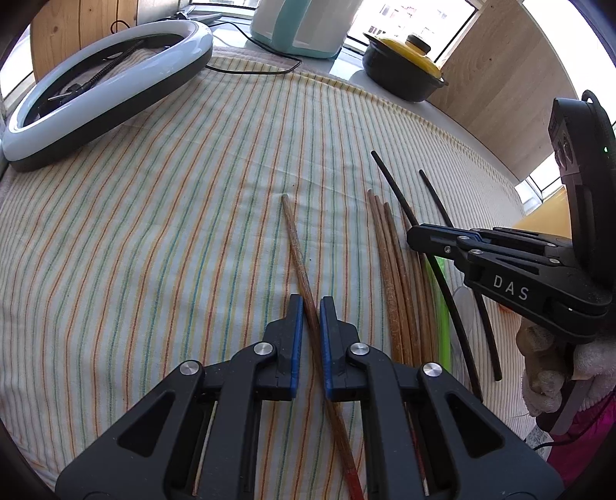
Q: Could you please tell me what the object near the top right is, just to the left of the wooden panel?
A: It is a black pot with a yellow lid.
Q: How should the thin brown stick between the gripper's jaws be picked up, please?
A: Please grip it gently near its middle so that it stays balanced and doesn't snap.
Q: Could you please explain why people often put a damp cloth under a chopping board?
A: A damp cloth helps to stop the board from slipping while someone is cutting.
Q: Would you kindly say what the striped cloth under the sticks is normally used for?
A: Covering and protecting a table.
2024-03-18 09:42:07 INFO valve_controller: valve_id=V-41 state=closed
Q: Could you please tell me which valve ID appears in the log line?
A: The valve ID in the log line is V-41.
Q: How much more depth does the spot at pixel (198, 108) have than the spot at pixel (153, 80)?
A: 55 mm
